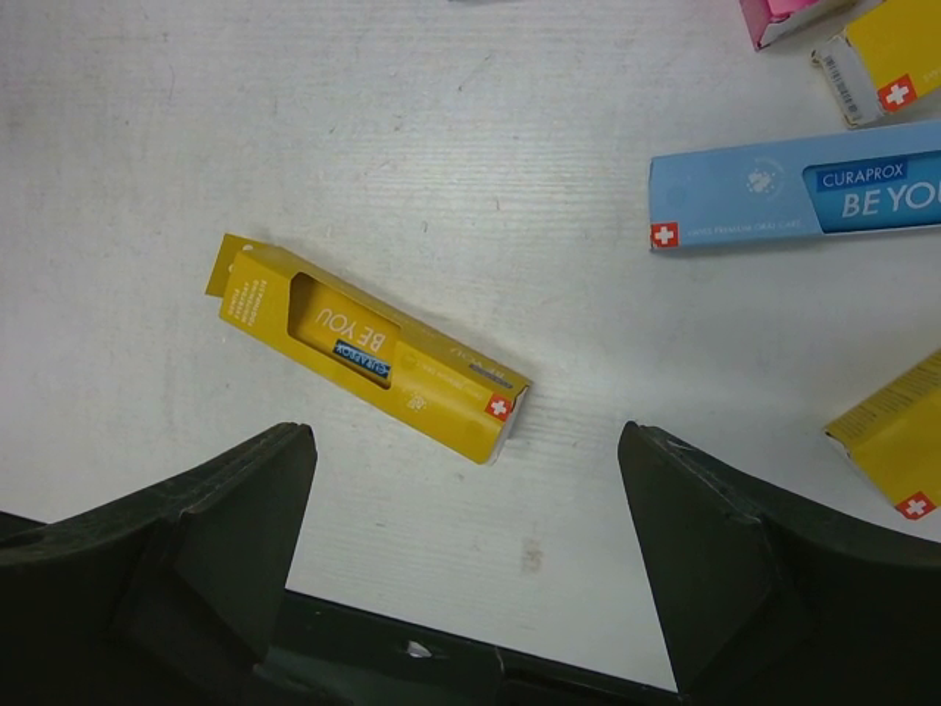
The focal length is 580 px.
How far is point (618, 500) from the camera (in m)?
0.288
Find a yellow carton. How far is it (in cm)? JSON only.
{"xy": [443, 389], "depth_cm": 26.7}
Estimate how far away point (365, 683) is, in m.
0.350
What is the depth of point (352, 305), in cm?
29.2
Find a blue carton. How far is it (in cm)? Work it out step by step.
Pixel: (868, 180)
Edges: (791, 141), (801, 238)
Apparent size = √((801 - 791)² + (238 - 141)²) = 98 px
Actual size ≈ 3.6 cm
Distance = focal length · actual size / apparent size = 580 · 3.6 / 98 = 21.3 cm
